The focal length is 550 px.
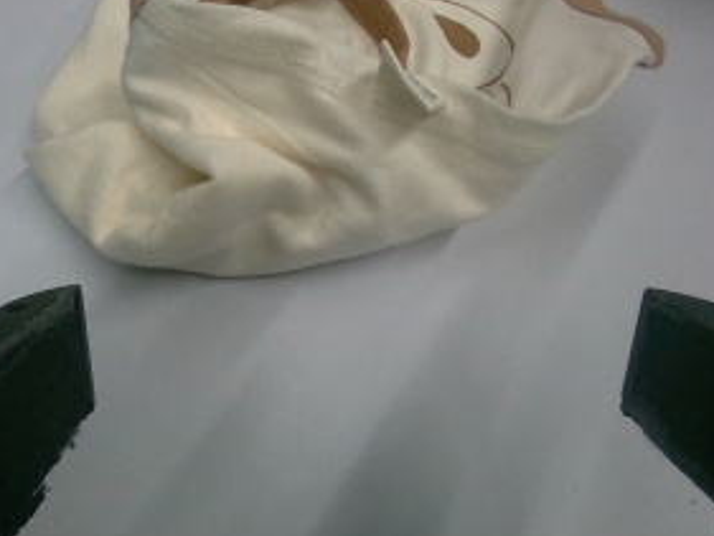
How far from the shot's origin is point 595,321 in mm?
168

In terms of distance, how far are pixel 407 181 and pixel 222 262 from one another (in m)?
0.054

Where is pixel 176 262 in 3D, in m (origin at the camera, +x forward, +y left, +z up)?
(0.144, 0.048, 0.001)

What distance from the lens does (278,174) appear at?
0.135 meters

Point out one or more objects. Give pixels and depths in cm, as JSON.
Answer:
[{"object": "garment", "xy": [303, 130], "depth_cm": 14.0}]

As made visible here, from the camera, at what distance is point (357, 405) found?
14.1 centimetres

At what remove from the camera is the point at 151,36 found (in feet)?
0.426

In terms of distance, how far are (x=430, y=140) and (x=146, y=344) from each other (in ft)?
0.300

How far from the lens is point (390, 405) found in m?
0.143

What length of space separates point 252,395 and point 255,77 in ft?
0.262

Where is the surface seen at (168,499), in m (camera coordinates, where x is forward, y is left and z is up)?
(0.122, 0.043, -0.053)

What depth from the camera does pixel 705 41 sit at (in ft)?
0.834

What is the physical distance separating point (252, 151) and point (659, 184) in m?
0.148

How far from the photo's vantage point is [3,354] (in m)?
0.060

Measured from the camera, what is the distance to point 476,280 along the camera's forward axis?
6.61 inches

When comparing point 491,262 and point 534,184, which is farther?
point 534,184

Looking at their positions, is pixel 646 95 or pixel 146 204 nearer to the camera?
pixel 146 204

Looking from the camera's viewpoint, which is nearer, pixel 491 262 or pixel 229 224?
pixel 229 224
